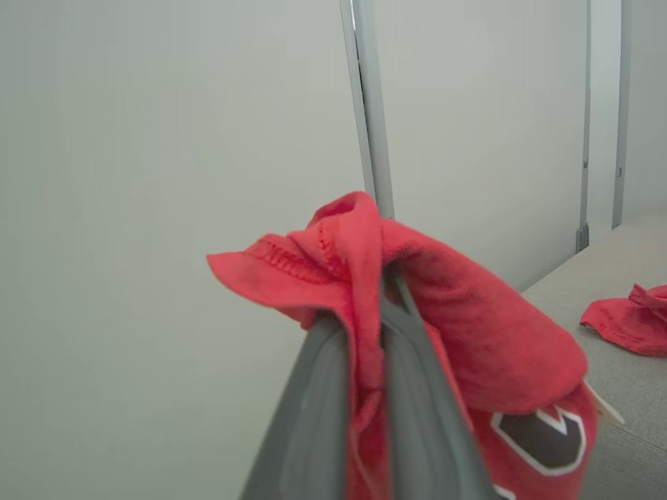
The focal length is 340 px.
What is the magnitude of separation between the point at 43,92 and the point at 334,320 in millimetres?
529

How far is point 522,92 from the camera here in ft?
3.123

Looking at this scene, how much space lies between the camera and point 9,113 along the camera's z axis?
0.410m

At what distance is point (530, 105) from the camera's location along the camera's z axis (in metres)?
0.986

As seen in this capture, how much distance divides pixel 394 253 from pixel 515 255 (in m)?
1.192

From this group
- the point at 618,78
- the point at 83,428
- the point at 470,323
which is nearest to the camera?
the point at 470,323

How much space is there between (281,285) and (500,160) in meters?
1.044

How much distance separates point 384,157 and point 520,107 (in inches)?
22.58

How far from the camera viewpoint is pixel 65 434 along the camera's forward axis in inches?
19.72

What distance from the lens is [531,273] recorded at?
1196 millimetres

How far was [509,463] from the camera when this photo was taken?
10.1 cm

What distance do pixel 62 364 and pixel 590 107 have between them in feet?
5.263

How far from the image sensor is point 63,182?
0.451 m

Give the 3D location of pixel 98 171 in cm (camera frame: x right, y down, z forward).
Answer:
(-30.5, -10.3, 46.8)

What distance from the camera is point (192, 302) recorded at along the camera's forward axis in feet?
1.854

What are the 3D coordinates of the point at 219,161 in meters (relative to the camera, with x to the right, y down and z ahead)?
(-0.175, -0.139, 0.547)

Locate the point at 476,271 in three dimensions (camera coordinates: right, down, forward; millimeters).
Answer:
(41, 6, 93)

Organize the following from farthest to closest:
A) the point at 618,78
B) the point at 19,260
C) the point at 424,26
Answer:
the point at 618,78
the point at 424,26
the point at 19,260

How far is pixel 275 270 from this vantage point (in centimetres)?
9.7

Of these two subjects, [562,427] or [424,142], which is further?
[424,142]

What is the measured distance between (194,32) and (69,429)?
585 mm

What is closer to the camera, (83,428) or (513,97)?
(83,428)

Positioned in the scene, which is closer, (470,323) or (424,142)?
(470,323)
